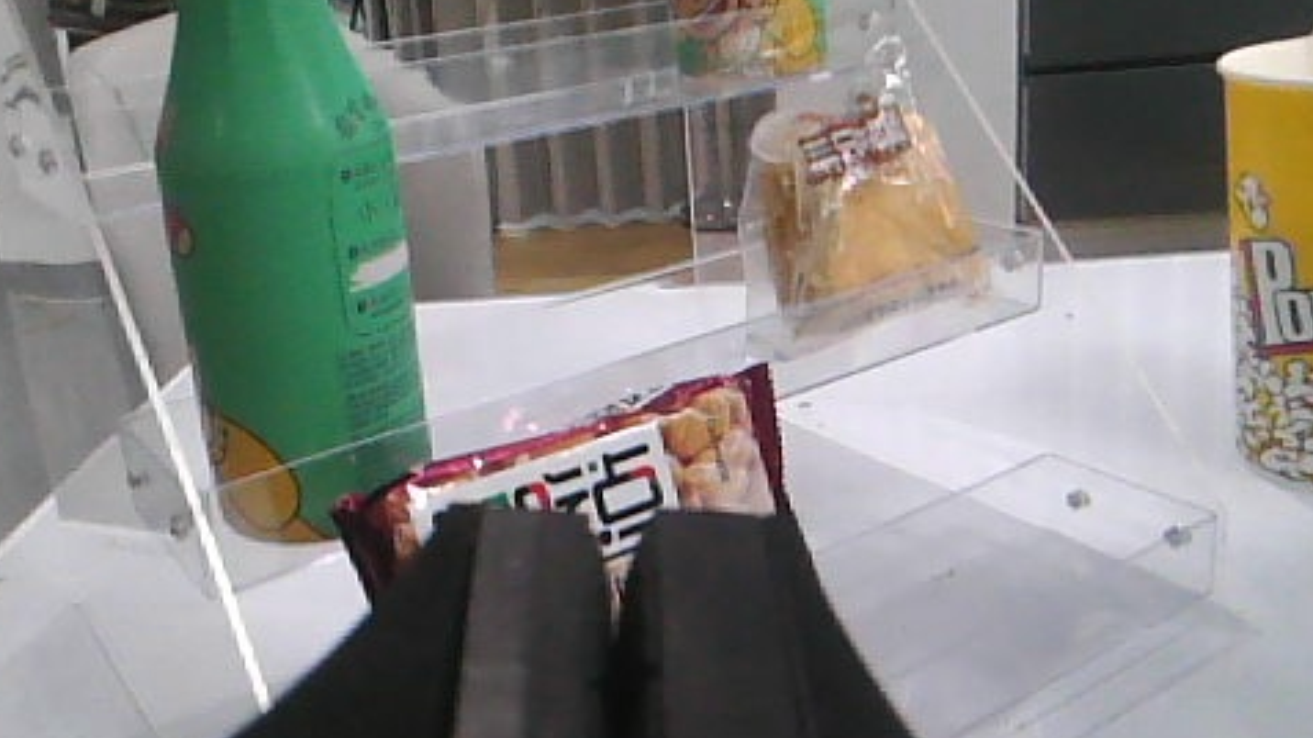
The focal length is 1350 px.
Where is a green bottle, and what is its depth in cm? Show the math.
Position in the image: (273, 152)
Edges: (158, 174), (389, 139)
Size in pixels = √((389 - 158)² + (174 - 139)²) = 234 px
True size ≈ 6.4 cm
Depth = focal length · true size / size in pixels = 1350 · 6.4 / 234 = 36.9 cm
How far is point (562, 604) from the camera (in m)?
0.10
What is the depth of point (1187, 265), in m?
0.89
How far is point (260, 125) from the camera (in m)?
0.36
